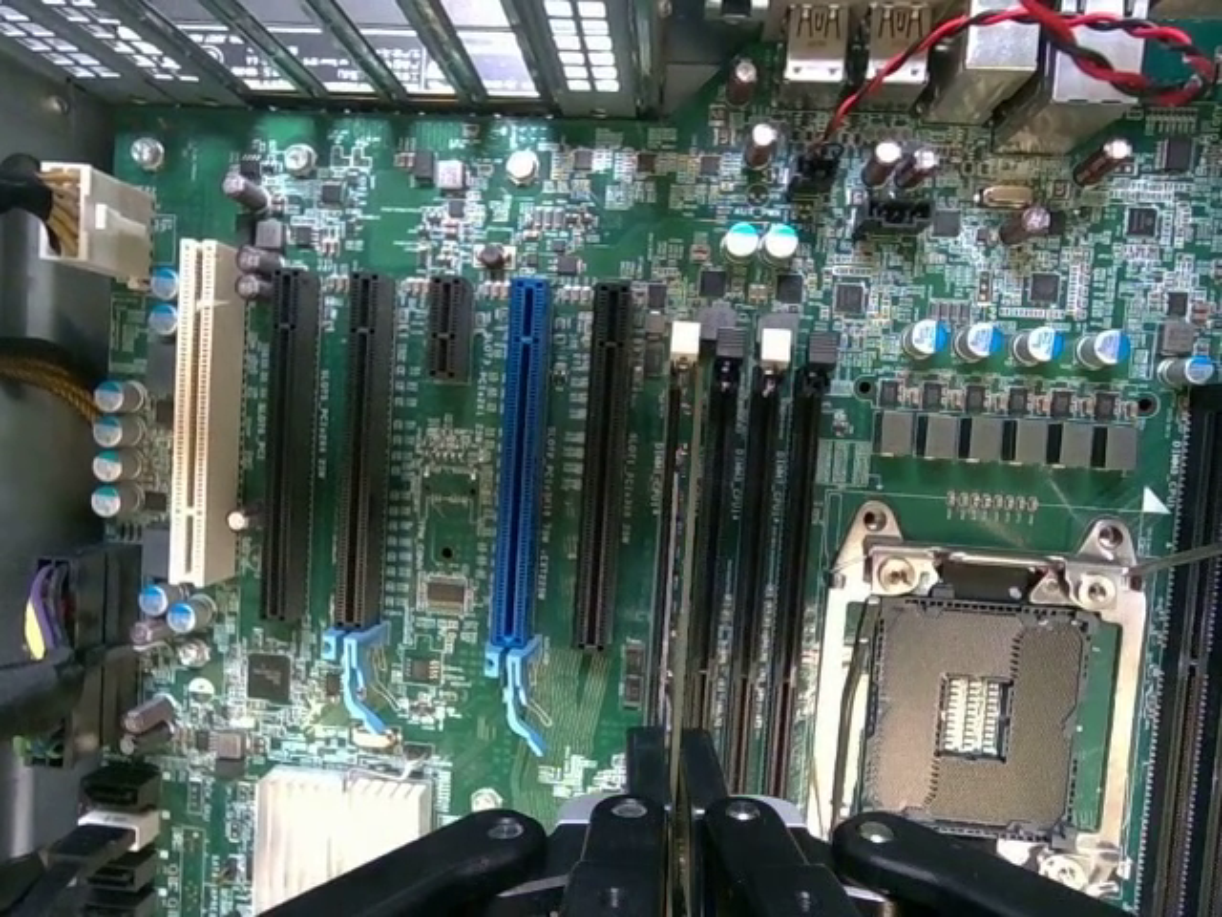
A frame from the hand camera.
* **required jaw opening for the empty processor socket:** 4.9 centimeters
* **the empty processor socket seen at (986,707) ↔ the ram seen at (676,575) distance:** 8.4 centimeters
